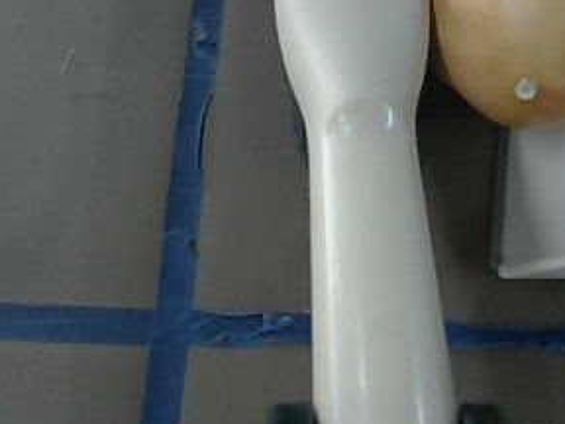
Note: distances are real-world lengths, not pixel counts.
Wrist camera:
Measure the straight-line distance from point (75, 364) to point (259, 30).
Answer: approx. 11.2 centimetres
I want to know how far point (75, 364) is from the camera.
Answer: approx. 24.5 centimetres
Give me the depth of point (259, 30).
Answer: approx. 27.8 centimetres
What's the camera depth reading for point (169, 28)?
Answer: approx. 28.0 centimetres
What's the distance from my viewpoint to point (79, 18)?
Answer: approx. 28.3 centimetres
